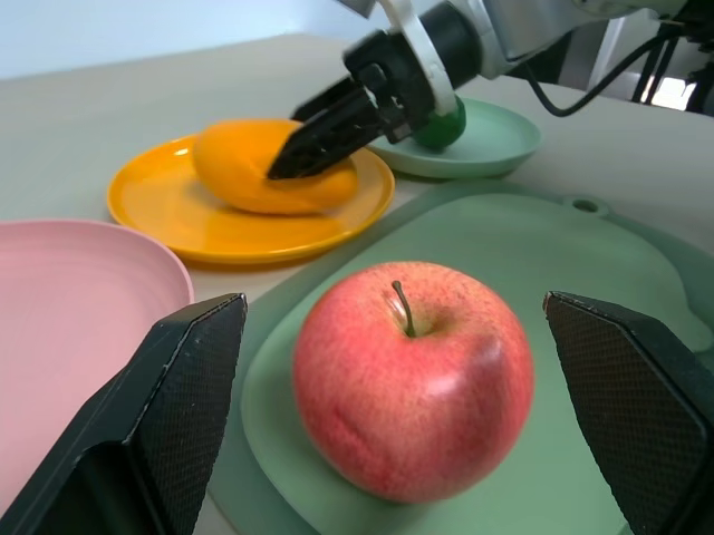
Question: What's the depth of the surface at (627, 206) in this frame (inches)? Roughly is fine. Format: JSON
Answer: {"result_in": 13}

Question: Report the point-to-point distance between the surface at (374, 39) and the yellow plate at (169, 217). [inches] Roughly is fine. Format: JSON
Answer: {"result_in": 7}

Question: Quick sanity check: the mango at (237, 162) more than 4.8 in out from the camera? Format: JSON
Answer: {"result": true}

